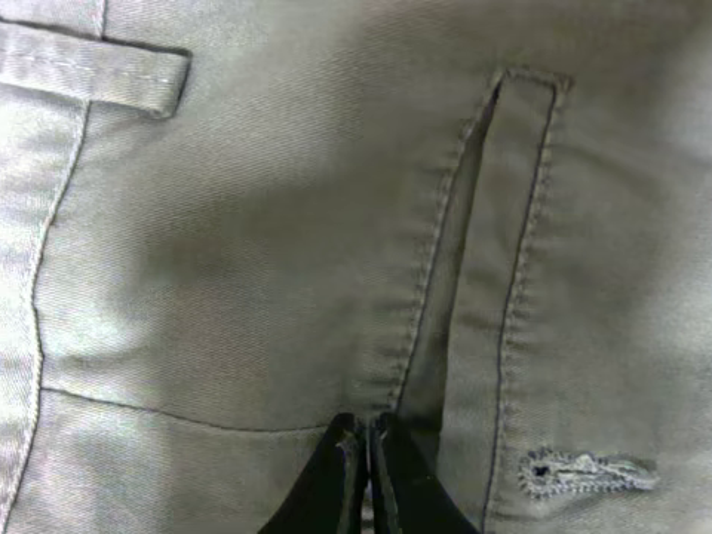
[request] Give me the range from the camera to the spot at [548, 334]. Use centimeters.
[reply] 9.3cm or so.
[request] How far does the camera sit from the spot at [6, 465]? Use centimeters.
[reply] The camera is 9.9cm from the spot at [6, 465].
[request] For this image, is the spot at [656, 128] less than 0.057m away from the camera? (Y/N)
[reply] N
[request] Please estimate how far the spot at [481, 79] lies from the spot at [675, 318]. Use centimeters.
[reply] It comes to 6.0cm.
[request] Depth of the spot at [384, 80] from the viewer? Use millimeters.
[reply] It's about 91mm away.
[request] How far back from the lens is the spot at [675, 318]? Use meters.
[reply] It's roughly 0.091m from the lens.
